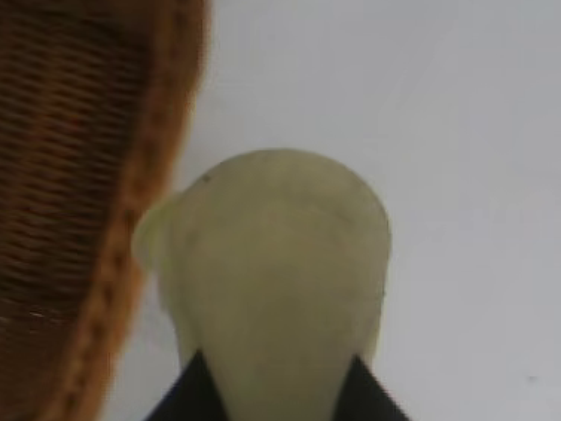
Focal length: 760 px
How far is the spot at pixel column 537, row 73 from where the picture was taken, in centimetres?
31.6 centimetres
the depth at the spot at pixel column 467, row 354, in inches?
12.5 inches
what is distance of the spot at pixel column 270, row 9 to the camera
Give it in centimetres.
32.0 centimetres
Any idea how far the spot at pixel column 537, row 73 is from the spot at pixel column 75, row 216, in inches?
7.8 inches
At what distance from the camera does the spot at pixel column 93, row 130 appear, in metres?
0.305 metres
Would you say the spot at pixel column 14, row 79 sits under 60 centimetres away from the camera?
yes
